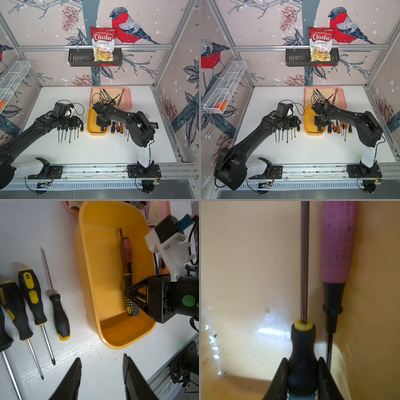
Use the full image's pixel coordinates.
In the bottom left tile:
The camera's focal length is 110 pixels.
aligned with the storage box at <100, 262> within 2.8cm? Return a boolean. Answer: False
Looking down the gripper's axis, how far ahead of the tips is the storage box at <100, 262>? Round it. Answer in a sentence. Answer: Ignoring sideways offset, the storage box at <100, 262> is ahead of the fingertips along the gripper's pointing direction by 19cm.
